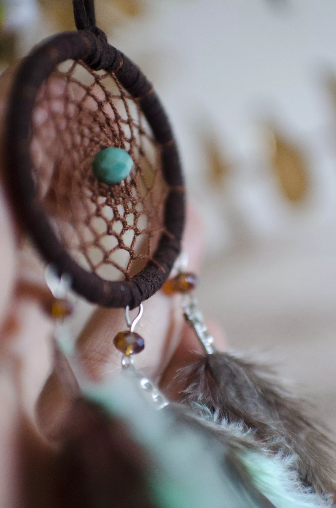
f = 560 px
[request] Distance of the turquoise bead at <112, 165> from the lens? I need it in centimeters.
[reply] Around 10.9 centimeters.
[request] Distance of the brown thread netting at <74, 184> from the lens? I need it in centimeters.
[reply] Around 11.1 centimeters.
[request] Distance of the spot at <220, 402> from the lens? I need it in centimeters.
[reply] Around 11.6 centimeters.
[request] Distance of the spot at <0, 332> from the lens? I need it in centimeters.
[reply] Around 12.4 centimeters.
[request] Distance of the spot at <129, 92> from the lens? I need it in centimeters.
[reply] Around 12.1 centimeters.
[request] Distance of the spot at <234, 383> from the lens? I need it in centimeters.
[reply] Around 12.2 centimeters.
